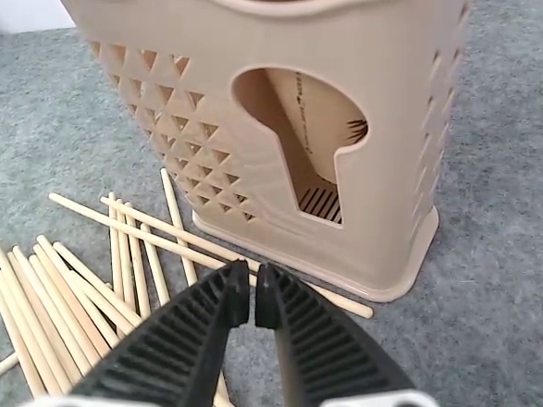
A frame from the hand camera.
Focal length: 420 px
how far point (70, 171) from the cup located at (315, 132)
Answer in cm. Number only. 25.3
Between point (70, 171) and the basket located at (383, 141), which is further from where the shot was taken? point (70, 171)
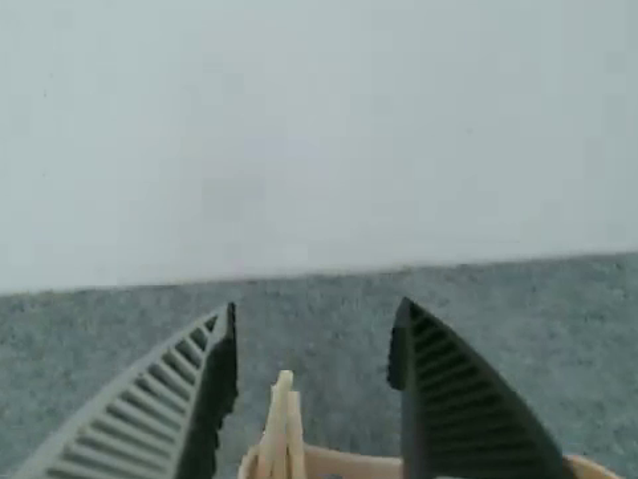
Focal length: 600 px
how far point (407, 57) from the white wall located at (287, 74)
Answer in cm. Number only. 8.0
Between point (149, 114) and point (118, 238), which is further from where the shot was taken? point (118, 238)
